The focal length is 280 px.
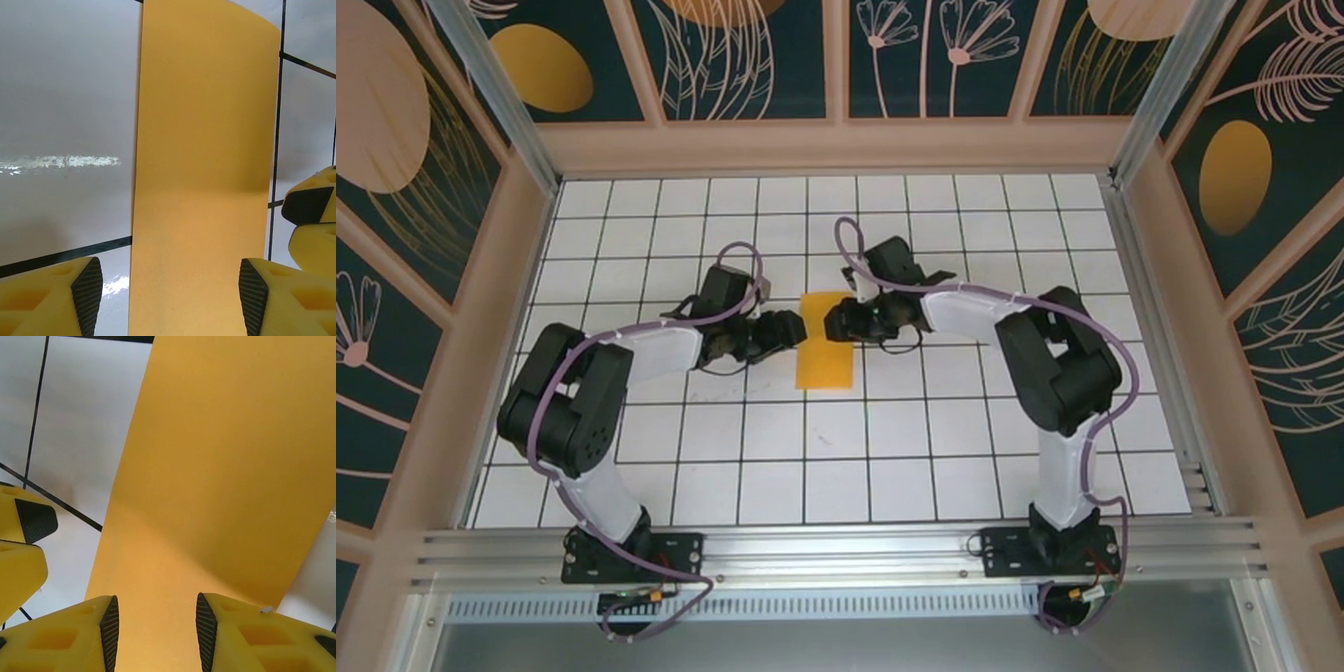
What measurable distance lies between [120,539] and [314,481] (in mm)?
95

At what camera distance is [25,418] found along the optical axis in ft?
0.628

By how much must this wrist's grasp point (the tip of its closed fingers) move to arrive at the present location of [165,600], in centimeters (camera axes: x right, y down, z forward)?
(0.2, 1.2, 4.2)

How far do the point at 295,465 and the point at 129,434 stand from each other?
3.10 inches

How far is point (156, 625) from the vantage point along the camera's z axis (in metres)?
0.139

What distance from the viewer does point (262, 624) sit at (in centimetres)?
7.1

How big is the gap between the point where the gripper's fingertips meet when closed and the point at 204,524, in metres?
0.043

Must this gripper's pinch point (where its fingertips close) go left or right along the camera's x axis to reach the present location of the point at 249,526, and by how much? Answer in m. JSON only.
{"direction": "right", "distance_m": 0.035}

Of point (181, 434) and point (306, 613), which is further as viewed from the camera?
point (181, 434)

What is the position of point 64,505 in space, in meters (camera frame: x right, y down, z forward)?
(-0.067, 0.001, 0.173)

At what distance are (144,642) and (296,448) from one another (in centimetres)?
11.7

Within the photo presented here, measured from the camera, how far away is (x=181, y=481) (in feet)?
0.412

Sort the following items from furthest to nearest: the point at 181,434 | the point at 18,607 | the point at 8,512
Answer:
the point at 8,512, the point at 181,434, the point at 18,607

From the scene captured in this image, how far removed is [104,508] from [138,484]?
1.10 inches

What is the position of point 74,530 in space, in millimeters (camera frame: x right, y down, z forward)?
(-58, 16, 169)

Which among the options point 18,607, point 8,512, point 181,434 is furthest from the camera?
point 8,512

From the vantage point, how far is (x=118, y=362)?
5.57 inches

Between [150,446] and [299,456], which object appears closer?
[299,456]

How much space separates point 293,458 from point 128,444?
78mm

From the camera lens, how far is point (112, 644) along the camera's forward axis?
89 millimetres

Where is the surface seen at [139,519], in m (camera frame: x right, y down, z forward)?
(-0.015, 0.008, 0.140)

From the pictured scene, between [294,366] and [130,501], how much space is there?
9.0 centimetres

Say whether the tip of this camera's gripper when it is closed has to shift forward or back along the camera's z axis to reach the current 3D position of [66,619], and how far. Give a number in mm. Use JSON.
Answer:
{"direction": "back", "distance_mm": 22}

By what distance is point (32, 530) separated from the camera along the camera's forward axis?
154 mm

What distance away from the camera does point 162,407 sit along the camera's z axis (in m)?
0.129

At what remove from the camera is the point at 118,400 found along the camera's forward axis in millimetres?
143
